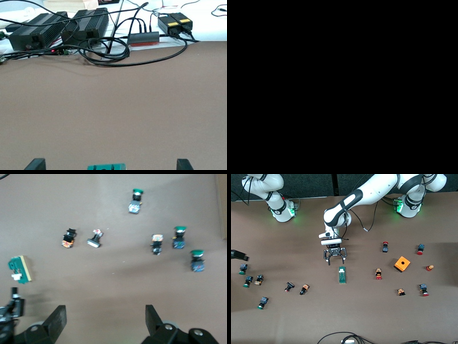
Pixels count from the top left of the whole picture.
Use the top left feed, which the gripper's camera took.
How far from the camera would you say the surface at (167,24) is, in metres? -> Approximately 0.70 metres.
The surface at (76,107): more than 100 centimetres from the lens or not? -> no
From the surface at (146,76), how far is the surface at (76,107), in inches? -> Straight line: 7 inches.
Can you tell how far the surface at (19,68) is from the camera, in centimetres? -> It's 64 centimetres away.
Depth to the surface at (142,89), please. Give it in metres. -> It's about 0.46 metres away.
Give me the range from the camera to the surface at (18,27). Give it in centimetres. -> I'd say 96 centimetres.
